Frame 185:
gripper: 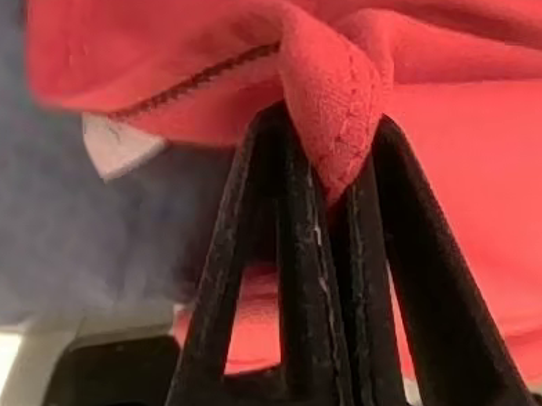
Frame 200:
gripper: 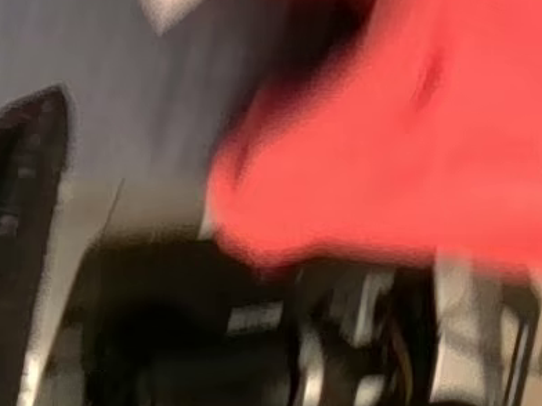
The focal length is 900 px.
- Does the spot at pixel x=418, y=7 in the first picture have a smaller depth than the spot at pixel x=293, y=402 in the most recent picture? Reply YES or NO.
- YES.
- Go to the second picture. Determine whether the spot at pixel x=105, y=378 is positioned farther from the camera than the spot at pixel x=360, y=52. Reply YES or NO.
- YES.
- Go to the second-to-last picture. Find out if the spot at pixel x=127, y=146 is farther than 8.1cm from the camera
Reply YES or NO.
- YES.
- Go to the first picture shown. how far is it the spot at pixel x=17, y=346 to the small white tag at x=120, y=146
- 40.0cm.
